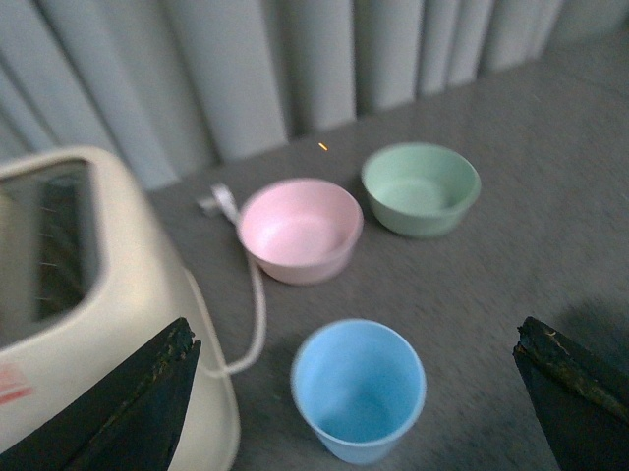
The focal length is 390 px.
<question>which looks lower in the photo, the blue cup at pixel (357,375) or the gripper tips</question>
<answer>The blue cup at pixel (357,375).</answer>
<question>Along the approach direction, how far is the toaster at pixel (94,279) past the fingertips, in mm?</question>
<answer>About 82 mm.</answer>
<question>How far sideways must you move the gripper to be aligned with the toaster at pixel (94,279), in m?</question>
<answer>Left 0.118 m.</answer>
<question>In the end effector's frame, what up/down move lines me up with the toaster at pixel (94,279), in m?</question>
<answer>Down 0.044 m.</answer>
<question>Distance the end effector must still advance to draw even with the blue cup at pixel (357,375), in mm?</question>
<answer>About 118 mm.</answer>
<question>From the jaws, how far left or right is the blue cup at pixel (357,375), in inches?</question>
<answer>Right 0.9 in.</answer>
